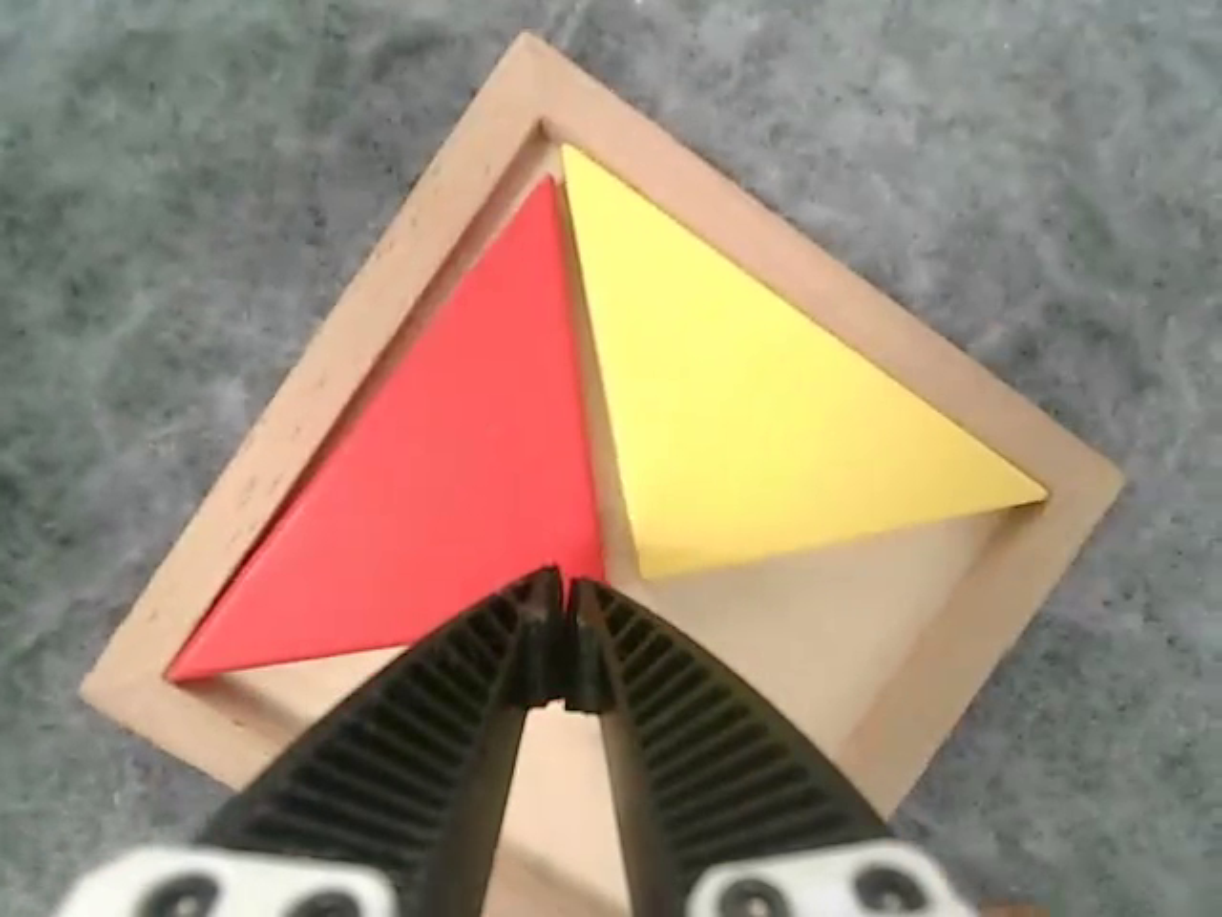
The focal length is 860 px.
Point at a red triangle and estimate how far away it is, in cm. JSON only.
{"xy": [449, 480], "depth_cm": 13.2}
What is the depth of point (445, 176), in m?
0.131
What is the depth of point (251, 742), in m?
0.134
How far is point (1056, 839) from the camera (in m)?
0.156
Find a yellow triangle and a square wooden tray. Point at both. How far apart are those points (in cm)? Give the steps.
Yellow triangle: at (737, 409), depth ≈ 13.6 cm
Square wooden tray: at (287, 428), depth ≈ 13.2 cm
Offset across the image ≈ 6.9 cm
Depth offset = 13.6 − 13.2 = 0.4 cm
Distance = √(offset across the image² + depth offset²) = √(6.9² + 0.4²) = 6.9 cm
